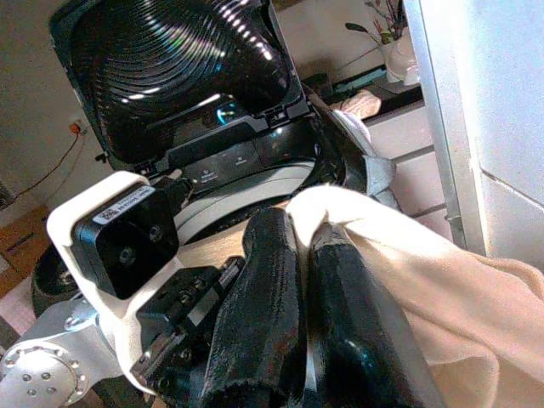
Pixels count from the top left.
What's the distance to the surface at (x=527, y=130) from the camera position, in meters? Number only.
0.237
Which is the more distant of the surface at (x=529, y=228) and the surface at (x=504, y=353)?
surface at (x=529, y=228)
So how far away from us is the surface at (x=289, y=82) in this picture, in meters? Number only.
0.724
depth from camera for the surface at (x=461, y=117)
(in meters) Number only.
0.313
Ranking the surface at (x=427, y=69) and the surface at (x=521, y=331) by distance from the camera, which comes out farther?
surface at (x=427, y=69)
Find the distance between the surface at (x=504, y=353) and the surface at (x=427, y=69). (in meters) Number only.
0.293
